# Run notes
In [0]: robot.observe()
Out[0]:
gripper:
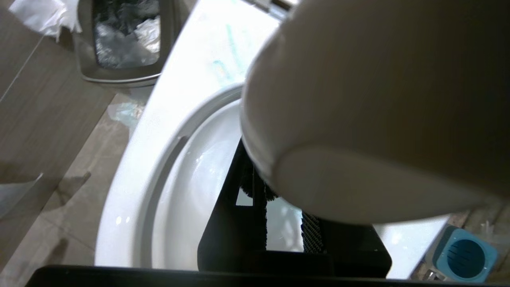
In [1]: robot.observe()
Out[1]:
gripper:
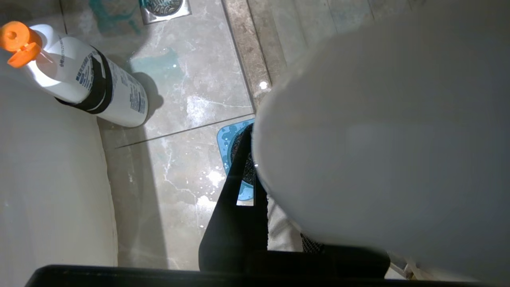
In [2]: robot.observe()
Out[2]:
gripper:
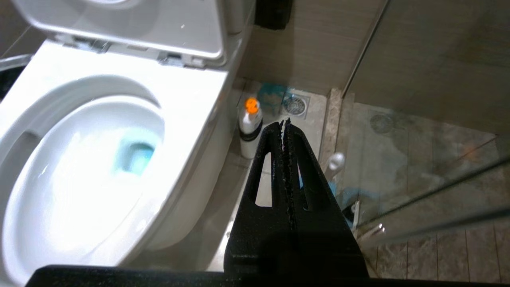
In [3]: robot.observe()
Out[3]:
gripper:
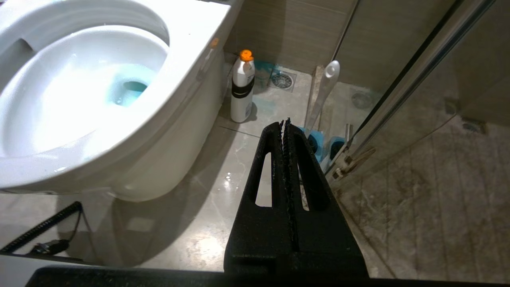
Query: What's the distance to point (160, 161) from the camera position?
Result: 24 inches
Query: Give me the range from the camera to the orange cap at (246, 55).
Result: 27 inches
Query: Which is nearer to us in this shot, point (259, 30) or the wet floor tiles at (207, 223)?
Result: the wet floor tiles at (207, 223)
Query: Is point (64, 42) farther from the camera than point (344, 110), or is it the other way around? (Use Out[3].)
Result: point (344, 110)
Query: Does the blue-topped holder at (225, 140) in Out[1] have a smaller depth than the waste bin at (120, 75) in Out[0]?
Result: yes
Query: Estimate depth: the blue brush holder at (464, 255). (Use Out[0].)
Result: 21 inches
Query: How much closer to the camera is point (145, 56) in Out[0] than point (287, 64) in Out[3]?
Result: 22 inches
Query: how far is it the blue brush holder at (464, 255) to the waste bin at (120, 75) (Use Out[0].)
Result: 30 inches
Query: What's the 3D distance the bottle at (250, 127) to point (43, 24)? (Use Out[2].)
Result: 19 inches
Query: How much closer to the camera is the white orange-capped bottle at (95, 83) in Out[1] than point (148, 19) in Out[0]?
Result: 9 inches
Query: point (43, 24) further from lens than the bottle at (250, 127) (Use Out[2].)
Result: no
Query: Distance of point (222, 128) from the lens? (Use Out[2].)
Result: 30 inches
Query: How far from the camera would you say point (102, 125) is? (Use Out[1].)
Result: 20 inches
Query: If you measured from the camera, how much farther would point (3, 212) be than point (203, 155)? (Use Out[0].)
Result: 4 inches
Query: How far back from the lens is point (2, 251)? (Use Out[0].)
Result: 26 inches
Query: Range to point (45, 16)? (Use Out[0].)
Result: 17 inches
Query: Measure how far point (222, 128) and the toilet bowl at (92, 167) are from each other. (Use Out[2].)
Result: 13 inches
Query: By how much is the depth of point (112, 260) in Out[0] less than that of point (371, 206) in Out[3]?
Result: 18 inches
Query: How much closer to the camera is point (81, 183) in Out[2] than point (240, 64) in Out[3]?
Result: 6 inches
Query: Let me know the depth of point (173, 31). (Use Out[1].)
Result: 21 inches
